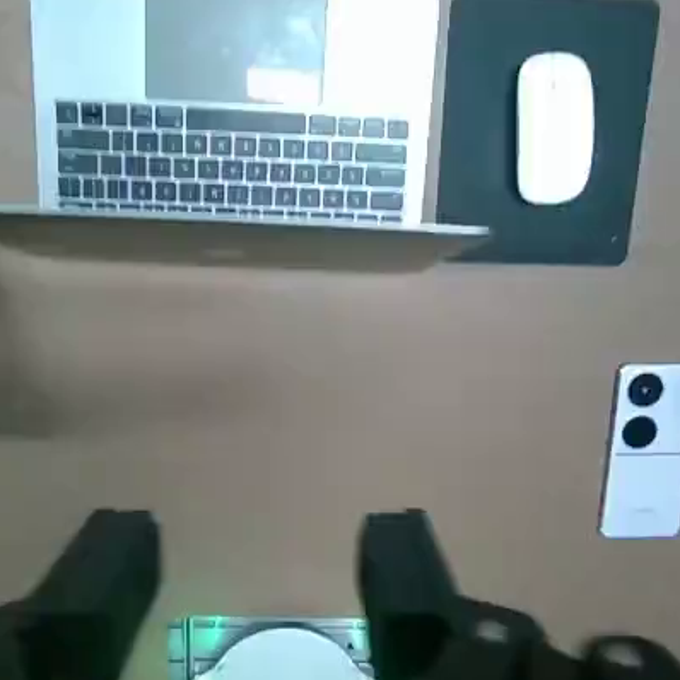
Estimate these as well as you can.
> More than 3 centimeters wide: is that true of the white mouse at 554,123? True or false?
true
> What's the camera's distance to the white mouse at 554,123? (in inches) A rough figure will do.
The white mouse at 554,123 sits about 20 inches away.
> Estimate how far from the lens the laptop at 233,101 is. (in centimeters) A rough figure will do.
Maybe 51 centimeters.
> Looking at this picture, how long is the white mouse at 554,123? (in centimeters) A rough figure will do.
Somewhere around 11 centimeters.
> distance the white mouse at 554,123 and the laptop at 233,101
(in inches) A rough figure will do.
They're about 10 inches apart.
